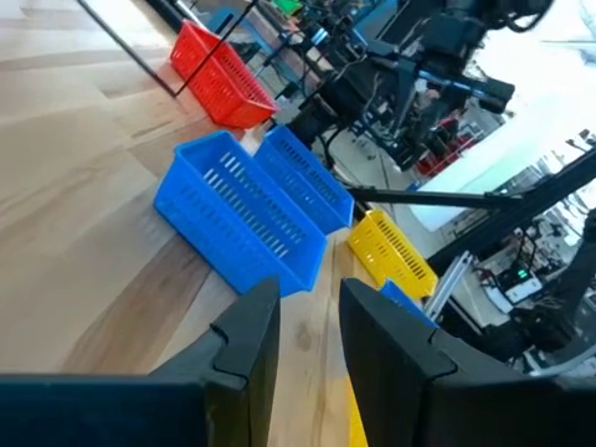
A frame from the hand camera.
**Question:** How far is pixel (77,138) from where the picture was taken (cm)?
**Answer:** around 31.7 centimeters

**Question:** Distance of pixel (317,114) from the lens (cm)?
**Answer:** around 70.2 centimeters

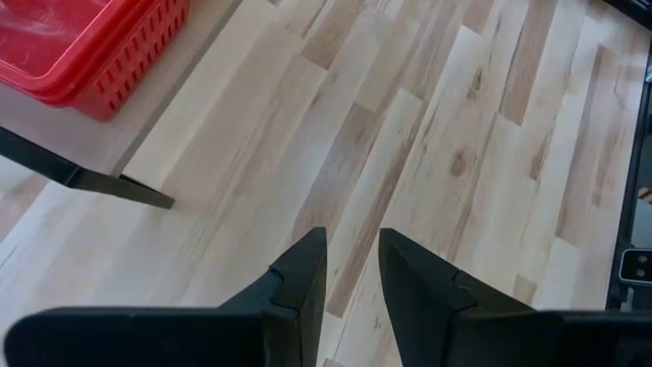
**Question:** How far is pixel (361,141) from where the picture was taken (cm)?
**Answer:** around 39.2 centimeters

**Question:** Distance of pixel (409,25) from the lens (cm)?
**Answer:** around 44.8 centimeters

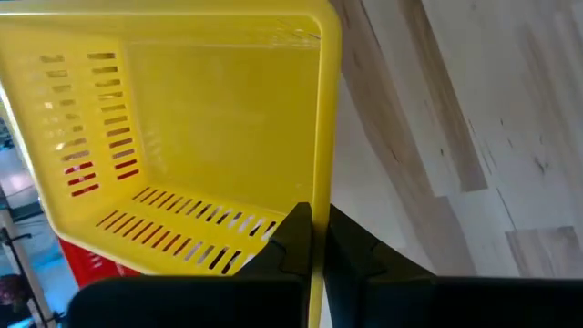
**Question:** How far is pixel (99,90) from where the picture was taken (cm)?
**Answer:** around 17.2 centimeters

**Question:** Distance of pixel (367,312) from the lens (cm)?
**Answer:** around 5.8 centimeters

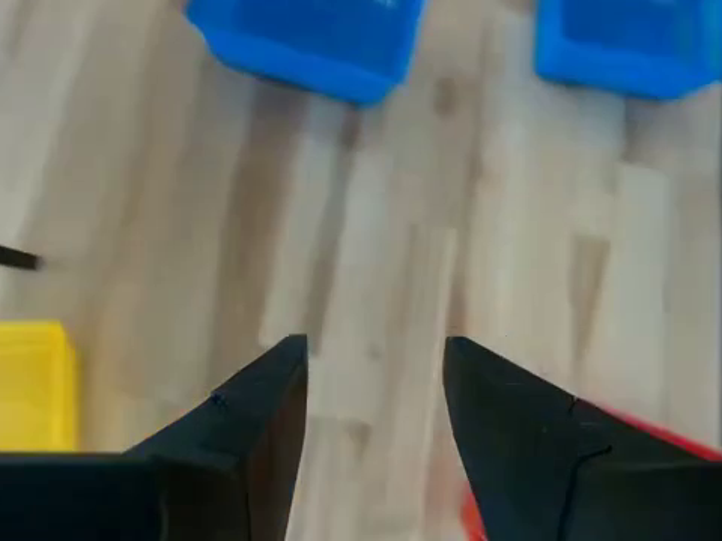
**Question:** How far is pixel (211,310) from where the picture was taken (cm)?
**Answer:** around 34.3 centimeters

**Question:** Distance of pixel (411,295) from the lens (cm)?
**Answer:** around 37.1 centimeters

